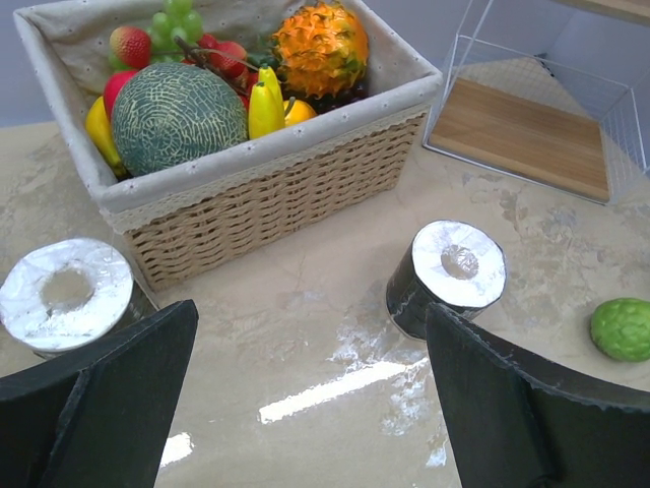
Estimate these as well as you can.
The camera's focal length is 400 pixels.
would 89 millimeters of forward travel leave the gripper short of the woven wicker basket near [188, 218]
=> yes
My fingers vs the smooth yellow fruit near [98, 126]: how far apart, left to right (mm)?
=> left: 241 millimeters
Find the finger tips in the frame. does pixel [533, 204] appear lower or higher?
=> higher
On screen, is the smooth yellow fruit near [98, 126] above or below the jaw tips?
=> above
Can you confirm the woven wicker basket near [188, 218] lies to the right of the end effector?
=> no
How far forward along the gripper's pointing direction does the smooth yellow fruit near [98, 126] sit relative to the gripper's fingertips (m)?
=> 0.298 meters
